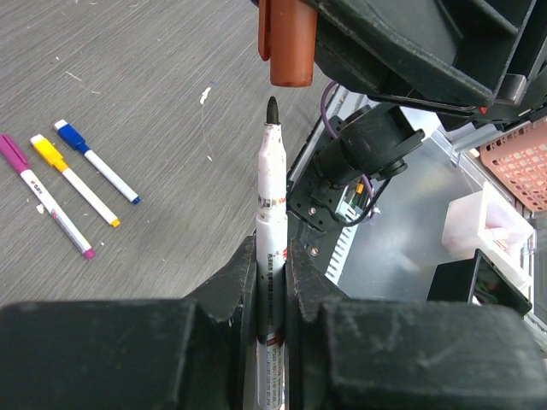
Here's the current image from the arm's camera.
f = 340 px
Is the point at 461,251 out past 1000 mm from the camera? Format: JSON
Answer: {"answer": false}
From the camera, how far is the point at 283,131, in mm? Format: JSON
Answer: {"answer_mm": 493}
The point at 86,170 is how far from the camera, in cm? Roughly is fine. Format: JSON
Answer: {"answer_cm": 34}
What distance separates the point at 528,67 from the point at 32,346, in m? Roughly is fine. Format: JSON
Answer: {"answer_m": 0.16}
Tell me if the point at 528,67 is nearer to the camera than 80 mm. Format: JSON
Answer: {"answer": false}
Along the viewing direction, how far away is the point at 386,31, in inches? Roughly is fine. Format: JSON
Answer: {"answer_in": 3}
